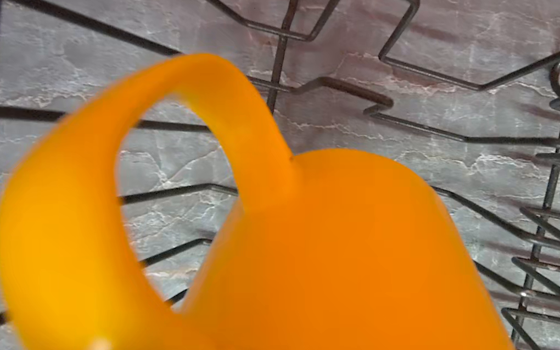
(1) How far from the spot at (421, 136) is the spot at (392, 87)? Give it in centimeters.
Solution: 3.0 cm
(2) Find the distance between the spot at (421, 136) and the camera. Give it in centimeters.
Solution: 19.4 cm
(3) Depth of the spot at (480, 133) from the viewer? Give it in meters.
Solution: 0.192 m
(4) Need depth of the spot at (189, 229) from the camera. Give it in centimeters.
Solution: 21.1 cm
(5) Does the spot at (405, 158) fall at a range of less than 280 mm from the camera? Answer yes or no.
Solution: yes
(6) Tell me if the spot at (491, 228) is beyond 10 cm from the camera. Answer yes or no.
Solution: yes
